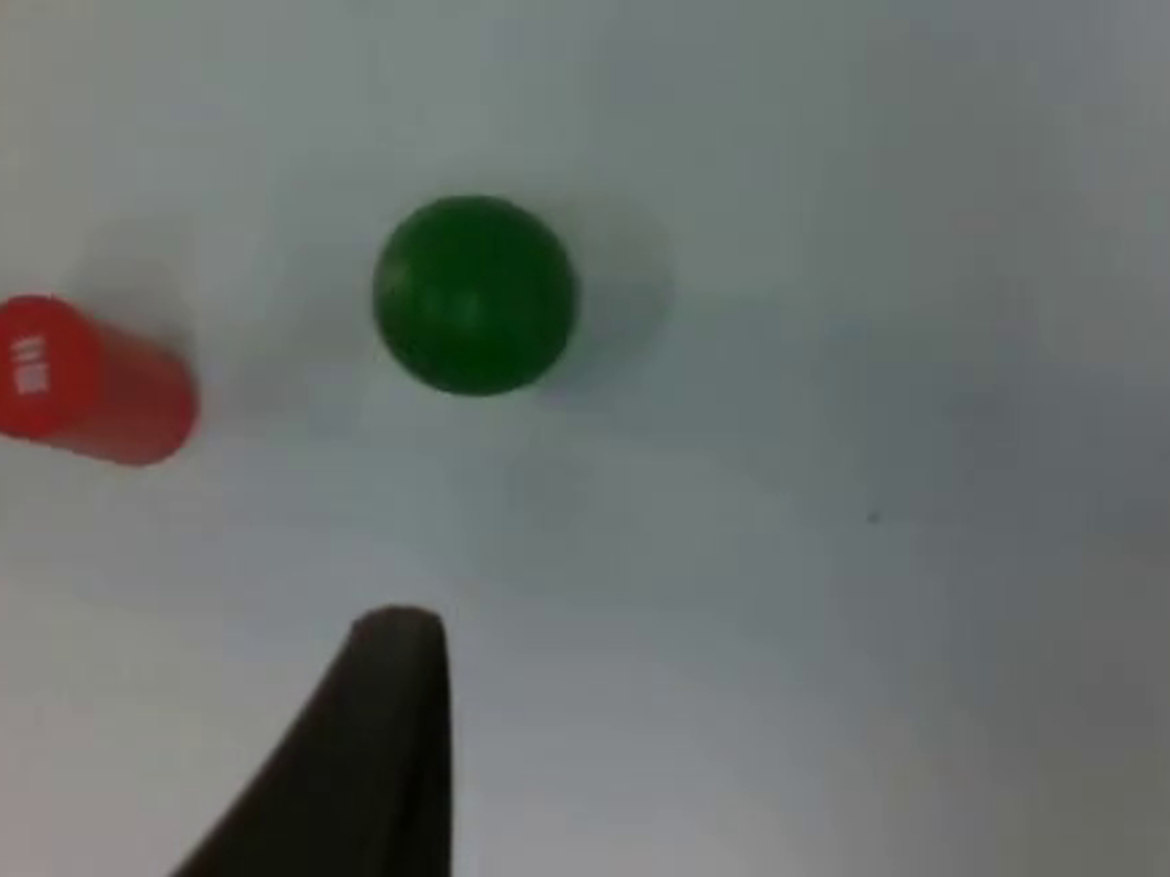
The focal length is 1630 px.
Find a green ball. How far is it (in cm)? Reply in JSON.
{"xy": [473, 296], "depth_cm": 33.5}
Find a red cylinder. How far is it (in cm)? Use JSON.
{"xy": [73, 382], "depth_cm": 32.0}
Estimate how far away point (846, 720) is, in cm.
34.2
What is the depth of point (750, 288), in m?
0.366
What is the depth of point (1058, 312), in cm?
35.6
